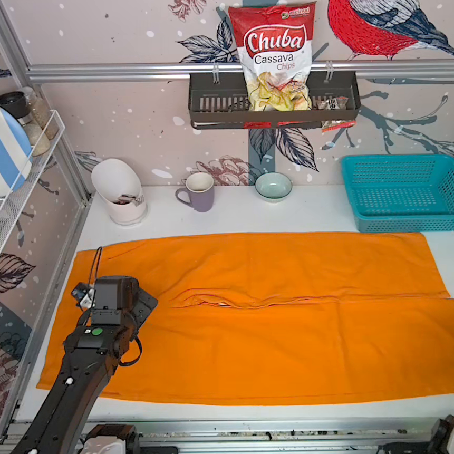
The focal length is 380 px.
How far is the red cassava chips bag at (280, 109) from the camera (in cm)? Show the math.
True size ≈ 14.4 cm
Edges: (250, 109), (311, 109)
Apparent size = 311 − 250 = 61 px
Depth = focal length × true size ÷ apparent size = 380 × 14.4 ÷ 61 = 89.7 cm
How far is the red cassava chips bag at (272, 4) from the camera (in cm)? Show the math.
True size ≈ 18.3 cm
Edges: (228, 7), (315, 2)
Apparent size = √((315 − 228)² + (7 − 2)²) = 87 px
Depth = focal length × true size ÷ apparent size = 380 × 18.3 ÷ 87 = 79.9 cm
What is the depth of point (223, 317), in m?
0.960
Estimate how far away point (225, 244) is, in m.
1.107
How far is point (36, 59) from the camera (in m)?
0.946
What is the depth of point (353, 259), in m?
1.074
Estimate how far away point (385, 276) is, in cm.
103.6
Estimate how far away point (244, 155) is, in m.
1.200
